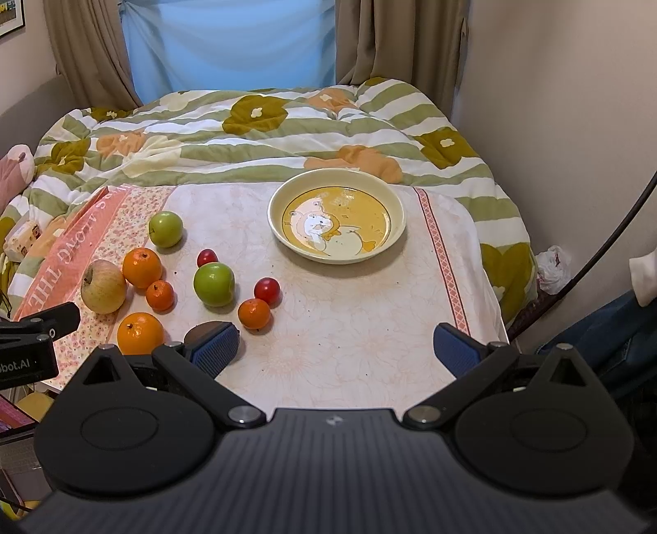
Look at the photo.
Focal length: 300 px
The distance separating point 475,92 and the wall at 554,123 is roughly 0.552 m.
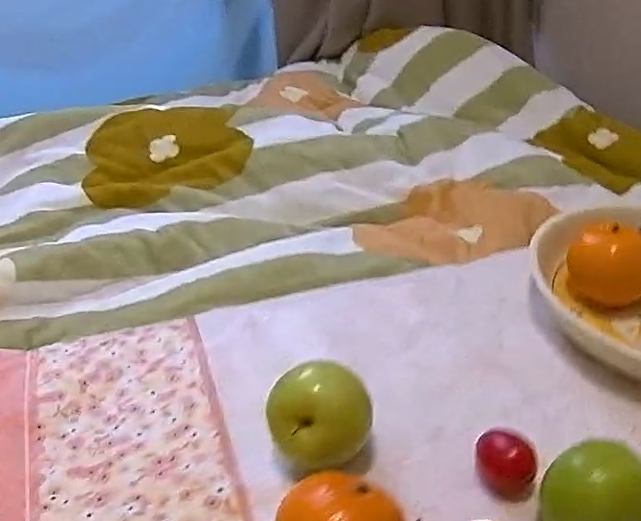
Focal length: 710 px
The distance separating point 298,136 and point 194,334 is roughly 0.614 m.
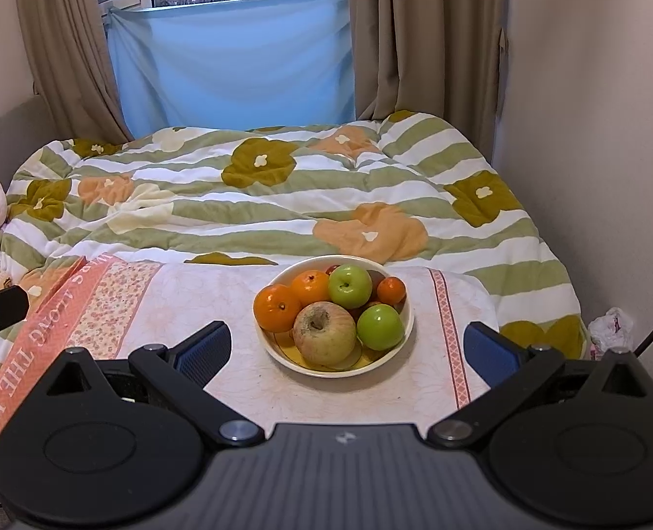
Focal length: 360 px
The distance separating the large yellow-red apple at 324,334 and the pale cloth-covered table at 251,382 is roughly 0.114 m.
